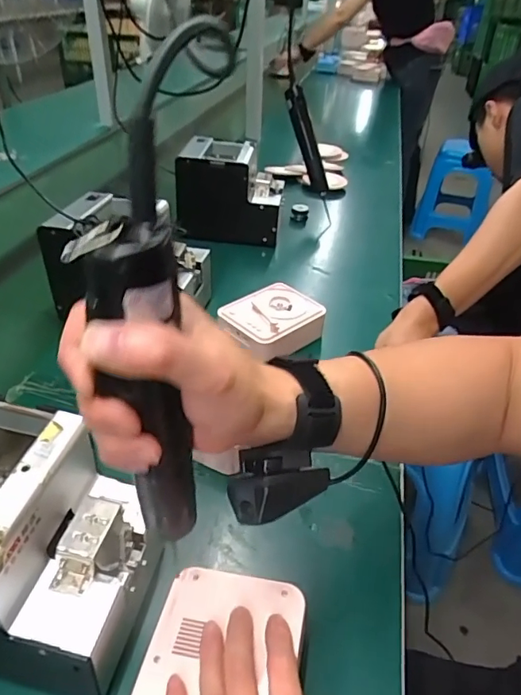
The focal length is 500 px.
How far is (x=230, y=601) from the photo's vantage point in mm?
354

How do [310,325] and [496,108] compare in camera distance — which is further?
[496,108]

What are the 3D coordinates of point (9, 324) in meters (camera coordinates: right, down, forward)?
(-0.373, -0.035, 0.743)

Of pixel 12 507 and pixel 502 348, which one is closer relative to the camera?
pixel 12 507

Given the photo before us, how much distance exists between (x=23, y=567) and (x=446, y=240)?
279.6 cm

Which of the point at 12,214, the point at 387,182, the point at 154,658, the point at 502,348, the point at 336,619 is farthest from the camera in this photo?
the point at 387,182

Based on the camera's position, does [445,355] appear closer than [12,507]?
No

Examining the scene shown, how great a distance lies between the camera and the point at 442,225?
2679mm

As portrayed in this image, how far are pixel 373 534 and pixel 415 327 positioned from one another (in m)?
0.305

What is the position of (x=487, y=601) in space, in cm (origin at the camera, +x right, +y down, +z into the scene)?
(51.5, 57.6, 113.8)

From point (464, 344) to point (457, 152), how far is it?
2492 mm

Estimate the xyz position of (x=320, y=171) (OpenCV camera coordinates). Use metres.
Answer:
(0.127, -0.371, 1.057)

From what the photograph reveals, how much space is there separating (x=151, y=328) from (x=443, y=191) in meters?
2.788

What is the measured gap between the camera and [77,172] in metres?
1.114

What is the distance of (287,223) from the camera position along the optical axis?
99.7 centimetres

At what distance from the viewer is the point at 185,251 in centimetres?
66.6

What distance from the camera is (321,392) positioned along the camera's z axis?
296 mm

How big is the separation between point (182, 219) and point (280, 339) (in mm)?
350

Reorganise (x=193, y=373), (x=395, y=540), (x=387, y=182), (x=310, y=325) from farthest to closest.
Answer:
(x=387, y=182) → (x=310, y=325) → (x=395, y=540) → (x=193, y=373)

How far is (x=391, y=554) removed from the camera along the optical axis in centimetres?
45.3

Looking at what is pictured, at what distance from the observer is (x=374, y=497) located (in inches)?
19.00

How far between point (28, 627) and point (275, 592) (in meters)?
0.179

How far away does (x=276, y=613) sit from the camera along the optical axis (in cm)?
34.6
